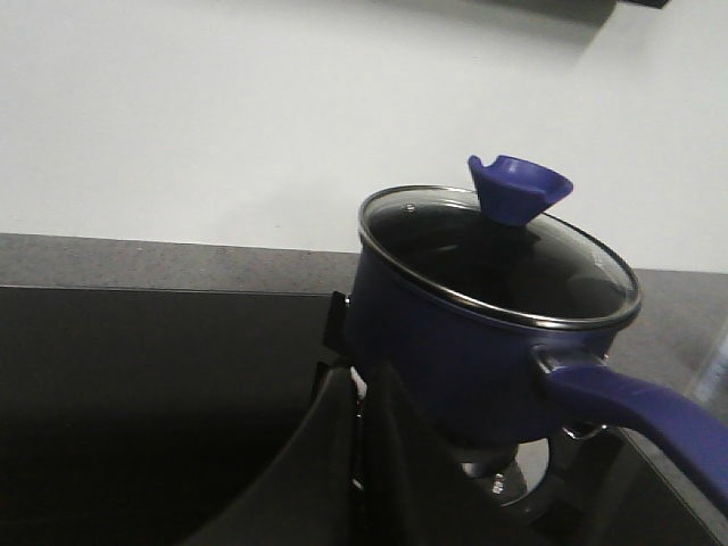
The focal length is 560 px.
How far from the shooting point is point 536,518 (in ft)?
1.145

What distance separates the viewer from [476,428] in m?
0.295

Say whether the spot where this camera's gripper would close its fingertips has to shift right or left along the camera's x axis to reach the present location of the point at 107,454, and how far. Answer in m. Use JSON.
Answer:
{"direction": "left", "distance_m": 0.152}

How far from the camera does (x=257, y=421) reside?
380 mm

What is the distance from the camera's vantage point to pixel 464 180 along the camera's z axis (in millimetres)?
618

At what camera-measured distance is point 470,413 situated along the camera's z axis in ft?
0.958

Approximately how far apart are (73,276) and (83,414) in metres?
0.168

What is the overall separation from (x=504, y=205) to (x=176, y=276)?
0.331 meters

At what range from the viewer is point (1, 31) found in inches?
17.61

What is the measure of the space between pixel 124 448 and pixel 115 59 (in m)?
0.318

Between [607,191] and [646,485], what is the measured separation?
1.238 ft

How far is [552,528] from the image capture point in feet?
1.133

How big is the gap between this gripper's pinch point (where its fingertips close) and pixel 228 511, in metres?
0.051

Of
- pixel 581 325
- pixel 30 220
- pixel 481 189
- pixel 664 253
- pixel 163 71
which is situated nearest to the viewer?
pixel 581 325

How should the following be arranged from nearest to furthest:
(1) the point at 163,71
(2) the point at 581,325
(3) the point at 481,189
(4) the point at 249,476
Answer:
(2) the point at 581,325
(3) the point at 481,189
(4) the point at 249,476
(1) the point at 163,71

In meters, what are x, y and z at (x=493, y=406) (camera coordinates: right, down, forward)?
(0.065, 0.079, 0.286)

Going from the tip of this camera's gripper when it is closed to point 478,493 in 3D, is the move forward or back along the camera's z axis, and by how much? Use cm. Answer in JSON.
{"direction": "back", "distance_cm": 4.3}

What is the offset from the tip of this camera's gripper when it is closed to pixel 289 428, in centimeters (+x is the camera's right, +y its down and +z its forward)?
(-5.0, 8.7, 26.4)

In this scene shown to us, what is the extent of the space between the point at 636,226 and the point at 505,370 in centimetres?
52.1

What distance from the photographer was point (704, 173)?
69.5 cm

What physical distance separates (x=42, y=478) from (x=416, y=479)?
316 mm

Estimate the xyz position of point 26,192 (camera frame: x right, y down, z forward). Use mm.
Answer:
(-305, -52, 511)

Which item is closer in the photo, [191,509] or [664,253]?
[191,509]

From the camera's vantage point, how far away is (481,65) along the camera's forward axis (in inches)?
22.10

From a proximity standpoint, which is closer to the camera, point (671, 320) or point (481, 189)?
point (481, 189)

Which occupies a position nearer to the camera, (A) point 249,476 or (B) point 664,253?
(A) point 249,476

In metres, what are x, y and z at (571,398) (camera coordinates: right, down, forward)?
(0.090, 0.065, 0.247)
